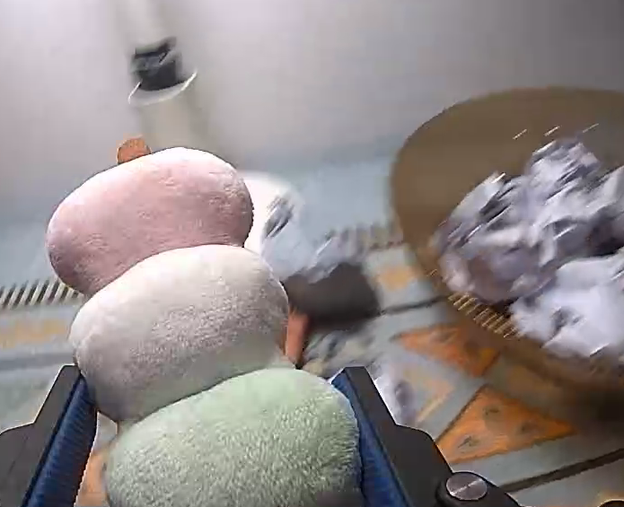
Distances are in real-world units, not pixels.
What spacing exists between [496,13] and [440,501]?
0.438m

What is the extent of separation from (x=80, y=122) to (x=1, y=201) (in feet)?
0.404

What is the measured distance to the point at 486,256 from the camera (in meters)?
0.286

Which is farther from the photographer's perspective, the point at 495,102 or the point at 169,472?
the point at 495,102

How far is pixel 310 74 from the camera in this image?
0.436 metres

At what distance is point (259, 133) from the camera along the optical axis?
1.515 ft

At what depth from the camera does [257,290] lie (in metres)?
0.121

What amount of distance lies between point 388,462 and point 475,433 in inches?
7.65

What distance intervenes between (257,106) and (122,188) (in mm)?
339

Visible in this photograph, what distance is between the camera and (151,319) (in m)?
0.107

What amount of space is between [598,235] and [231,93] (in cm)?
30.1

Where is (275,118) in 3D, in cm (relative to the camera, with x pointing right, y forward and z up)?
(-2.9, 45.5, 11.4)

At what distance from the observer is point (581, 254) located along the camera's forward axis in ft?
1.026

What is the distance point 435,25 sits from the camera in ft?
1.382

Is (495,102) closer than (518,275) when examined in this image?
No

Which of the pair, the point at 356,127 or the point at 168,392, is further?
the point at 356,127

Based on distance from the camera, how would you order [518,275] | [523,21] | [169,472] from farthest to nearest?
[523,21], [518,275], [169,472]

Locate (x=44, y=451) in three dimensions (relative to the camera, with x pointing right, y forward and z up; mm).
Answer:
(-44, 80, -34)

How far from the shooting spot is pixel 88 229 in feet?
0.405

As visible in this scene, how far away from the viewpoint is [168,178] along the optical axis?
0.128m

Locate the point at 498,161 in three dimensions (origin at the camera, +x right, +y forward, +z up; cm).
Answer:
(13.9, 38.7, 6.5)

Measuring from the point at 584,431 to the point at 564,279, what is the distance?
3.21 inches

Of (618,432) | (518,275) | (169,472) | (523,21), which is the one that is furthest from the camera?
(523,21)
